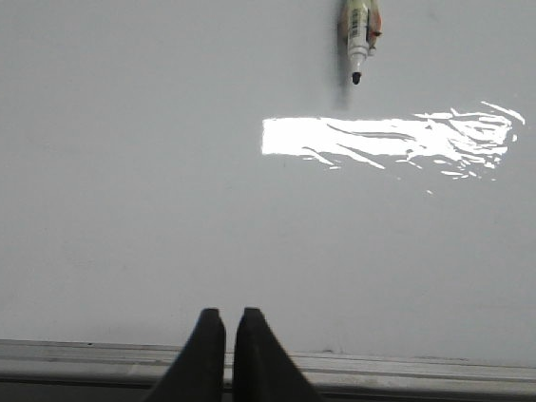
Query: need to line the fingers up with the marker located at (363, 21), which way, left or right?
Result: Right.
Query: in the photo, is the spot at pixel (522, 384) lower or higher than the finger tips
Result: Lower.
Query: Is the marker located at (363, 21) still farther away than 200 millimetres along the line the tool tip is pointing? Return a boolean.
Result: True
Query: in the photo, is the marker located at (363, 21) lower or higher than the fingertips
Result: Higher.
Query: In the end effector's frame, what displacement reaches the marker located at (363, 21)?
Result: Right by 96 millimetres, up by 79 millimetres and forward by 258 millimetres.
